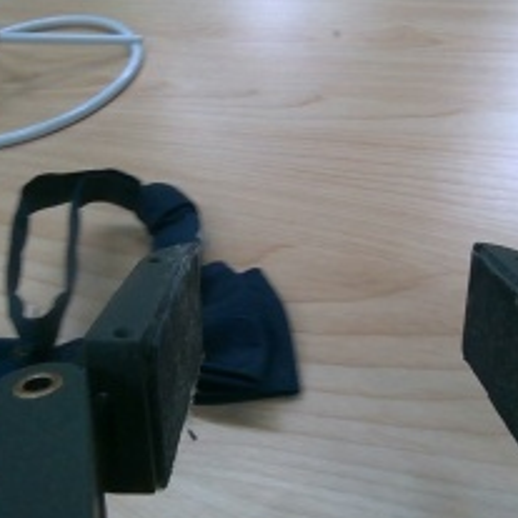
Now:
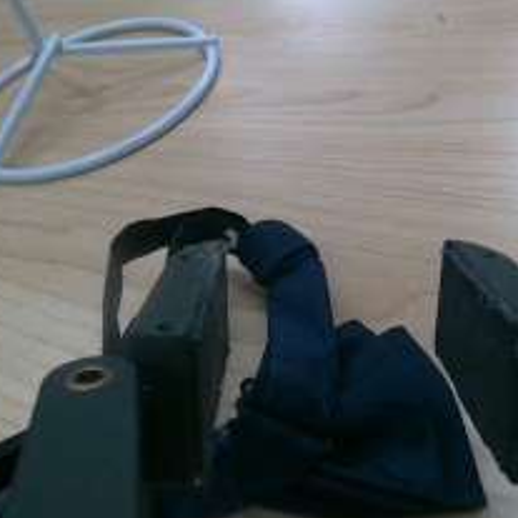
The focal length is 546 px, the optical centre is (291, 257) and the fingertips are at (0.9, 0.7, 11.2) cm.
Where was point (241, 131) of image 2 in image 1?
[155, 117]
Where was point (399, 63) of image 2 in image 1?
[295, 69]
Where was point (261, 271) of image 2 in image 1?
[150, 222]
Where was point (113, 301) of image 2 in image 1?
[17, 245]
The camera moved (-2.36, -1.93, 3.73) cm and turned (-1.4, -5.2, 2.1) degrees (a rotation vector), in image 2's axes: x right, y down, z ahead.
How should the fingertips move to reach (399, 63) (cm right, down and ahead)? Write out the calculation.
Same point in image 1: (295, 69)
Lens distortion: small
With the camera's turn undone = (295, 69) rotated by (1.4, 5.2, -2.1) degrees = (338, 52)
Disparity in x = 338 - 399 = -61 px
Pixels from centre = 338 - 291 = 47 px
Depth = (focal length * move right - pixels from centre * move ahead) / disparity = (546 * (-2.36) - 47 * 3.73) / (-61) = (-1288.56 - 175.31) / (-61) = -1463.87 / (-61) = 24.0 cm
Right of the camera = (x - centre x) * depth / focal length = (399 - 291) * 24.0 / 546 = 4.7 cm
Down from the camera = (y - centre y) * depth / focal length = (63 - 257) * 24.0 / 546 = -8.5 cm
Offset = (right, down, depth) - fingertips = (4.7, -8.5, 24.0) - (0.9, 0.7, 11.2) = (3.8, -9.2, 12.8) cm
Would closing now pinch that exact spot? no
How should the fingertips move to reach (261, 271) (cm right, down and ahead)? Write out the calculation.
Same point in image 1: (150, 222)
Lens distortion: small
With the camera's turn undone = (150, 222) rotated by (1.4, 5.2, -2.1) degrees = (200, 214)
Disparity in x = 200 - 261 = -61 px
Pixels from centre = 200 - 291 = -91 px
Depth = (focal length * move right - pixels from centre * move ahead) / disparity = (546 * (-2.36) - (-91) * 3.73) / (-61) = (-1288.56 - (-339.43)) / (-61) = -949.13 / (-61) = 15.6 cm
Right of the camera = (x - centre x) * depth / focal length = (261 - 291) * 15.6 / 546 = -0.9 cm
Down from the camera = (y - centre y) * depth / focal length = (271 - 257) * 15.6 / 546 = 0.4 cm
Offset = (right, down, depth) - fingertips = (-0.9, 0.4, 15.6) - (0.9, 0.7, 11.2) = (-1.8, -0.3, 4.4) cm
Would closing now pinch that exact spot? no
